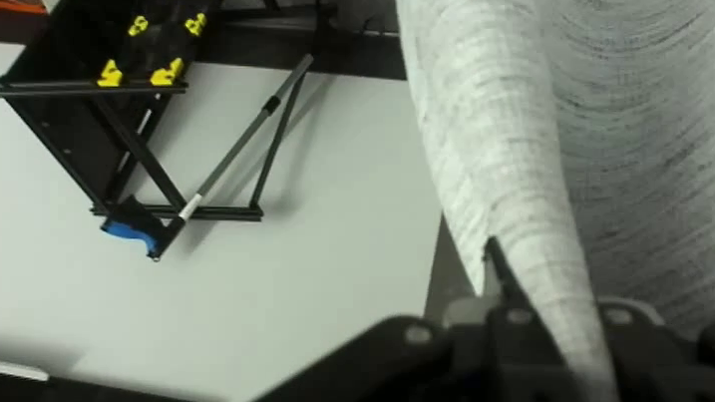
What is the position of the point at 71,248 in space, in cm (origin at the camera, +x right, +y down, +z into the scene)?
(-64.3, 10.7, 168.0)

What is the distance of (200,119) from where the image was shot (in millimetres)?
1841

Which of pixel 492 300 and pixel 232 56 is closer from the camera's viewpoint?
pixel 492 300

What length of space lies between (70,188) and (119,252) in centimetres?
25.1

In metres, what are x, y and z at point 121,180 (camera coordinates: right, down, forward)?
(-0.544, -0.049, 1.715)

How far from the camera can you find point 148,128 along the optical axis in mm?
1836

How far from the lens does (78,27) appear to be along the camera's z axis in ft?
4.96

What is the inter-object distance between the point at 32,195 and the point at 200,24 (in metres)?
0.74

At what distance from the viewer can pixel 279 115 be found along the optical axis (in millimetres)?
1796

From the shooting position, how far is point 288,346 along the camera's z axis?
57.54 inches

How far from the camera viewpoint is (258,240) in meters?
1.61

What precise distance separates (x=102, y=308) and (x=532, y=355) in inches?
62.41

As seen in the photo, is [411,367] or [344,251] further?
[344,251]

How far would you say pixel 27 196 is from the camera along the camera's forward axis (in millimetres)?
1792

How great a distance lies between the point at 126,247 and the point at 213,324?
302 millimetres

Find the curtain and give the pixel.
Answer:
[495, 79]

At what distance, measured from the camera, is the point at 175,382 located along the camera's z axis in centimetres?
145.5

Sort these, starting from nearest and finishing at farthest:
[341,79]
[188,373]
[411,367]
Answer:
[411,367]
[188,373]
[341,79]
